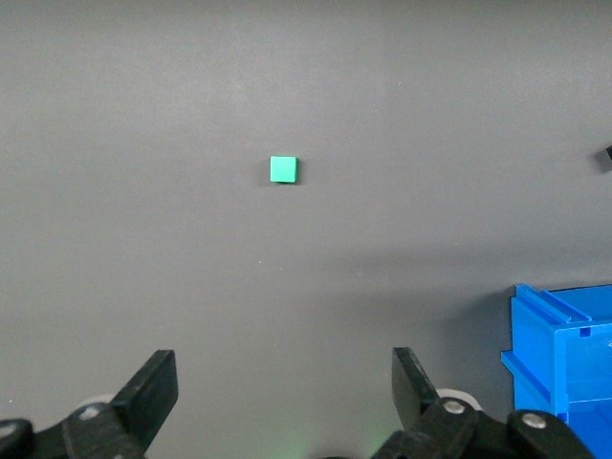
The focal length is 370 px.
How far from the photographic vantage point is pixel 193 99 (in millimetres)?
543

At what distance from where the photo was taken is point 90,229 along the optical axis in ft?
1.937

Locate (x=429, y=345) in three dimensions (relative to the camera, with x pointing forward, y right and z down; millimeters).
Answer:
(611, 200, 185)

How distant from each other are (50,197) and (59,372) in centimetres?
31.1

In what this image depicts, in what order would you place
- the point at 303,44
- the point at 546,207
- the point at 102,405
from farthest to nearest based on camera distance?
the point at 546,207, the point at 303,44, the point at 102,405

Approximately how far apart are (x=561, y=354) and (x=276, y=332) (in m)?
0.401

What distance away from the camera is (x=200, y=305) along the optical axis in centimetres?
61.1

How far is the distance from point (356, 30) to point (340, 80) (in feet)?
0.230

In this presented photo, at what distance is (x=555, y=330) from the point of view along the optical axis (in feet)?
1.483

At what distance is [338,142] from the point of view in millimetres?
549

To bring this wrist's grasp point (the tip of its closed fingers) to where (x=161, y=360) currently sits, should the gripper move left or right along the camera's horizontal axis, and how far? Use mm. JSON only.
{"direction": "left", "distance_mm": 45}

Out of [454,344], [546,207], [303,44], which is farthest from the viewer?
[454,344]

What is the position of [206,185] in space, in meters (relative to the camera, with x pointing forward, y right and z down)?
(0.569, -0.158, -0.075)

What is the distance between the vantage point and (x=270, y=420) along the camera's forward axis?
65.3 centimetres

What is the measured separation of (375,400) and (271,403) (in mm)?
181

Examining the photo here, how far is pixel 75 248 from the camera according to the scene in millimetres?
599

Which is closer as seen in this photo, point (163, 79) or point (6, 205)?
point (163, 79)

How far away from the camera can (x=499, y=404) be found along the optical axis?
2.067ft

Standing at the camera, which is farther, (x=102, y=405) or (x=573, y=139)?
(x=573, y=139)

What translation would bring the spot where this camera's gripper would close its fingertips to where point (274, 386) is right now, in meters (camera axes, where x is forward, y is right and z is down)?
(0.474, -0.049, 0.202)

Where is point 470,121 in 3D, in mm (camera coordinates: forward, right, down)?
(536, 235, -162)

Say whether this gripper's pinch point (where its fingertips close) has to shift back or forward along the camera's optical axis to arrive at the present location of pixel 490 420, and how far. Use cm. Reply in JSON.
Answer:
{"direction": "back", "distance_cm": 5.7}

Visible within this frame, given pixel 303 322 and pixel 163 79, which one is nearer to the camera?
pixel 163 79

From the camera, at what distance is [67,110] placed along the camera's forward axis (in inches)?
21.75

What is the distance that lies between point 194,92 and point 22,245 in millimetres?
381

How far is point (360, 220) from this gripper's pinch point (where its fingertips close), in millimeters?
426

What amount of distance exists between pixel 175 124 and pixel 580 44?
585 millimetres
